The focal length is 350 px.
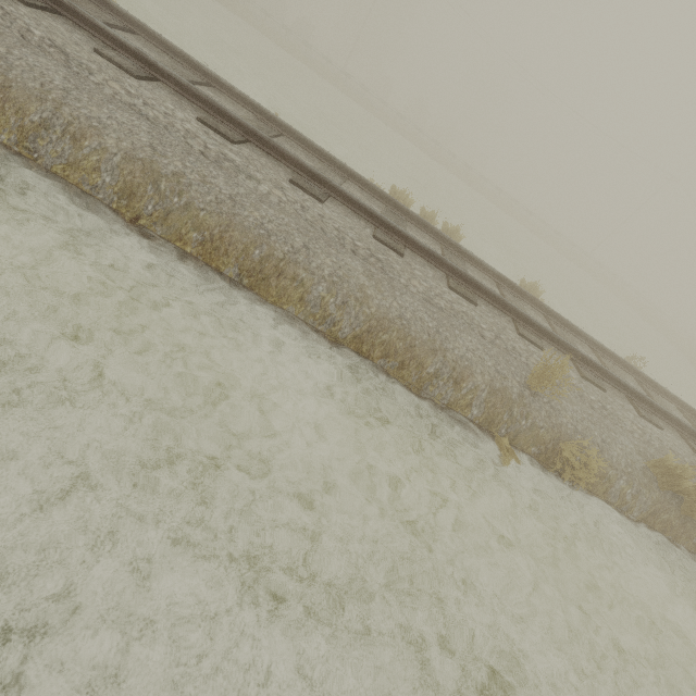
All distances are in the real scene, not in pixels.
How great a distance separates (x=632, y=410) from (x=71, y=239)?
8565mm

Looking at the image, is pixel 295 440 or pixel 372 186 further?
pixel 372 186

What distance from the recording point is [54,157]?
357 cm

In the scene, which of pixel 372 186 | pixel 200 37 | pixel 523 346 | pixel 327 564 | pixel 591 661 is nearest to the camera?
pixel 327 564

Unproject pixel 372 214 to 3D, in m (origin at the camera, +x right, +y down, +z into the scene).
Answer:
(0.38, -2.08, 5.43)

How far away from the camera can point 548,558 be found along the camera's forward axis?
14.4ft

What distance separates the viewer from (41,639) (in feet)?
6.16

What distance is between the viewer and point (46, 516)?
2.22 meters

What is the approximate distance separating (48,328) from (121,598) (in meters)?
2.30

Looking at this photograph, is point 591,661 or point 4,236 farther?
point 591,661

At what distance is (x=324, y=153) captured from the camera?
6.41 m

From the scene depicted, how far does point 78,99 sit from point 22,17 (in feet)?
5.05

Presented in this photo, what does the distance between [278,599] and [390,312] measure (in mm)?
3069

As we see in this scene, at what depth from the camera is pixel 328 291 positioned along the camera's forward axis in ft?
13.5

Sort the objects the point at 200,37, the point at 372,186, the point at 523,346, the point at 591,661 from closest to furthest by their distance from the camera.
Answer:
the point at 591,661 → the point at 523,346 → the point at 372,186 → the point at 200,37

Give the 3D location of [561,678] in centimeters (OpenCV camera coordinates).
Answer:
(205, 317, 335)

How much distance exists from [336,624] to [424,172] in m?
26.2

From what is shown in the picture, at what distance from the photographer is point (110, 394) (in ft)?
9.68

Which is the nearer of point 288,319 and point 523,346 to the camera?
point 288,319

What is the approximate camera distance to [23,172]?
3516 millimetres

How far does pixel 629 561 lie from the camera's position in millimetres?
4926
